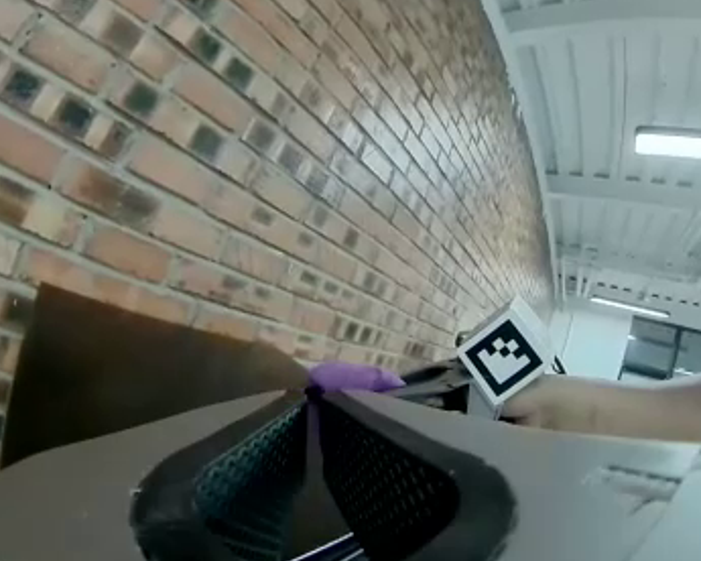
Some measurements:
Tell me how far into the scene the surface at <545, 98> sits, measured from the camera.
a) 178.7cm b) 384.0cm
a) 178.7cm

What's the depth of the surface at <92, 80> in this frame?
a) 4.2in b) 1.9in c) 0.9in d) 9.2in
d) 9.2in

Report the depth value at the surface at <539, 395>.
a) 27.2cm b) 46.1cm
a) 27.2cm

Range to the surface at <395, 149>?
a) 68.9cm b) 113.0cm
a) 68.9cm

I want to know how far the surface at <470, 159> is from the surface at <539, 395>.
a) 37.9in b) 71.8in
a) 37.9in

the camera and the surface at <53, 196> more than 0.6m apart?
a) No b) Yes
a) No

